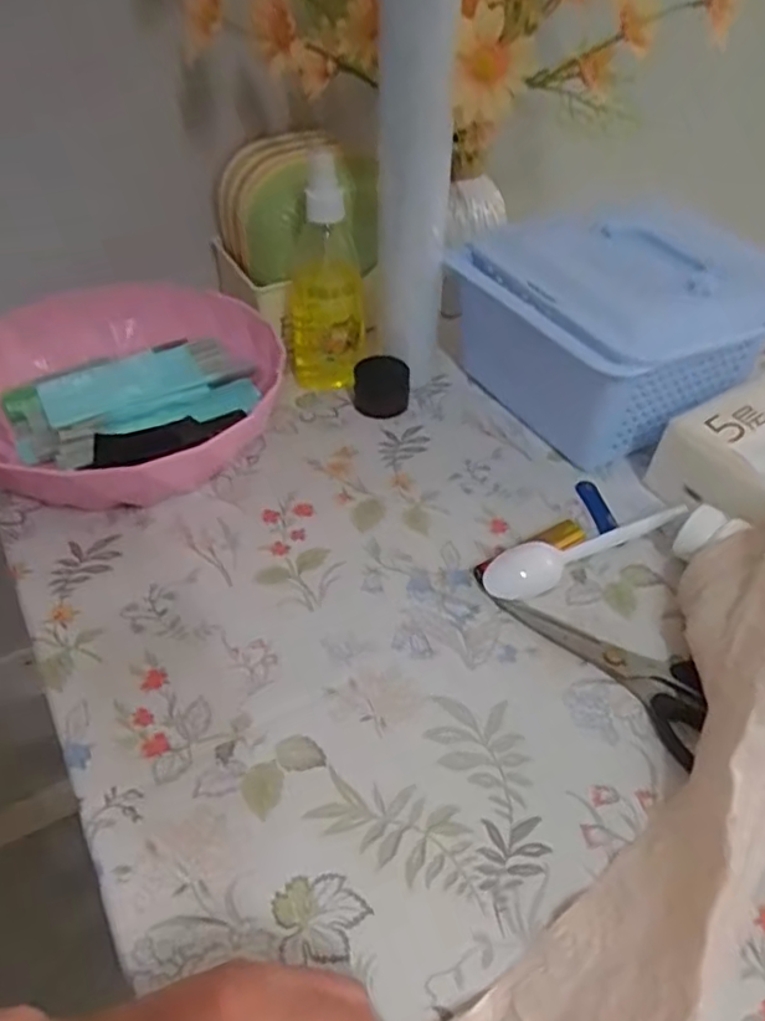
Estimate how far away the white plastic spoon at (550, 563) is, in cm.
47.9
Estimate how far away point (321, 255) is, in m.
0.545
